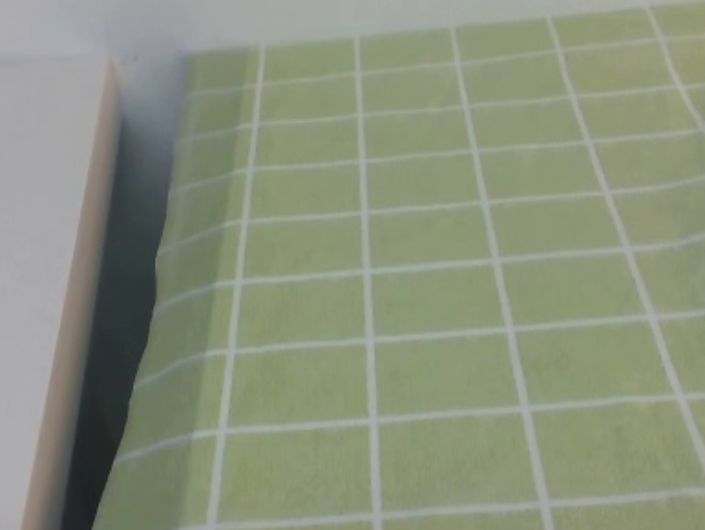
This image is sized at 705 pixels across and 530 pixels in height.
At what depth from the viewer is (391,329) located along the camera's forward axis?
1.302 ft

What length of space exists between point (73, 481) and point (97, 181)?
17.1 centimetres

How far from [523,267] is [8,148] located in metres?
0.271

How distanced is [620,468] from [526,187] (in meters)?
0.166

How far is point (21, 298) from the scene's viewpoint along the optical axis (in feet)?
1.455

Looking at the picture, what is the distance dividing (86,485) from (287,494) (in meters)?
0.108

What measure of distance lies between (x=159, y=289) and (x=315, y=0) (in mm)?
222

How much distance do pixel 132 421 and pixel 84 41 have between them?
29.8 cm

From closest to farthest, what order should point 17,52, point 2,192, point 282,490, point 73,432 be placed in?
point 282,490 → point 73,432 → point 2,192 → point 17,52

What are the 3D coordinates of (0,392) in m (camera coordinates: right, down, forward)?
(-0.126, 0.046, 0.397)

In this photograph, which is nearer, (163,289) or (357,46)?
(163,289)

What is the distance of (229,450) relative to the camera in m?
0.356

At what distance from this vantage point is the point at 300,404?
1.213 ft

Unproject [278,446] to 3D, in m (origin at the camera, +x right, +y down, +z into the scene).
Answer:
(-0.024, 0.059, 0.355)

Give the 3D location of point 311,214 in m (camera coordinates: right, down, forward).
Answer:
(-0.017, -0.021, 0.467)

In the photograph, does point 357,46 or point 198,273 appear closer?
point 198,273

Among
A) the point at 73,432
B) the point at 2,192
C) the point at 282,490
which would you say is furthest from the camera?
the point at 2,192

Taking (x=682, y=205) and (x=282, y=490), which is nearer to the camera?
(x=282, y=490)

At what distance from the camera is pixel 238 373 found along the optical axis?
1.269 ft

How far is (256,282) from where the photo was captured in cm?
43.1

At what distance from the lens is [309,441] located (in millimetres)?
355

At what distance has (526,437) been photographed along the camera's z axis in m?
0.345

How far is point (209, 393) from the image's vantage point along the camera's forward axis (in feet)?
1.245
